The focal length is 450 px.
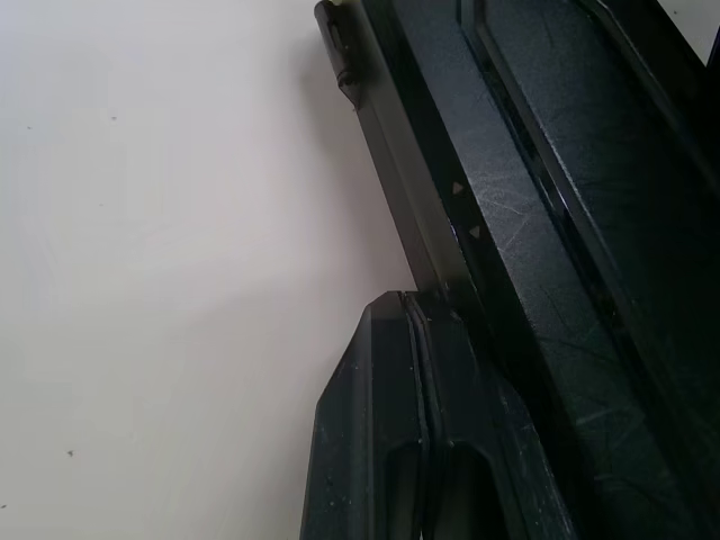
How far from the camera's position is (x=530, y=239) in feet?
0.24

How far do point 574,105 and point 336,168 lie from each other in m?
0.06

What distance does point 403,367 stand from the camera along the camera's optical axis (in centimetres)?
6.7

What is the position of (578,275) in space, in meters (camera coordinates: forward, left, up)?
(0.073, -0.036, 0.000)

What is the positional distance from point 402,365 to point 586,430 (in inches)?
1.11

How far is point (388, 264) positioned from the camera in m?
0.11

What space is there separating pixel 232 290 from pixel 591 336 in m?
0.07

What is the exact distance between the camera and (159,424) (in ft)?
0.30

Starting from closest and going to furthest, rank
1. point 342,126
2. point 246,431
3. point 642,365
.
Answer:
point 642,365
point 246,431
point 342,126

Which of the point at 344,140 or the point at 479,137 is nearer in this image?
the point at 479,137

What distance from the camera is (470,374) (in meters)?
0.07

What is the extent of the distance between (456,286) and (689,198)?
4.8 cm

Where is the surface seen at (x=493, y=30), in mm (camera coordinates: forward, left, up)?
(93, -28, 51)

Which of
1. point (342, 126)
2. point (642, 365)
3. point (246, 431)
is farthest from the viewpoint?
point (342, 126)

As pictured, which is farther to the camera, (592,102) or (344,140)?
(344,140)

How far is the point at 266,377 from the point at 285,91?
0.258 feet

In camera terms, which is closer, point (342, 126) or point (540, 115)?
point (540, 115)

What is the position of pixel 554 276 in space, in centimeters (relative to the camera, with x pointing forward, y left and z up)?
(7.2, -3.1, -0.1)

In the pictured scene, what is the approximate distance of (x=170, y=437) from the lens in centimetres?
9.1

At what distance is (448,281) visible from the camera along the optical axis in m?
0.09

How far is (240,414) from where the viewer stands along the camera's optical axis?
0.305 feet

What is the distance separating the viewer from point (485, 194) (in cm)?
7.6

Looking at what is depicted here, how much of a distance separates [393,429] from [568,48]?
8.7 cm
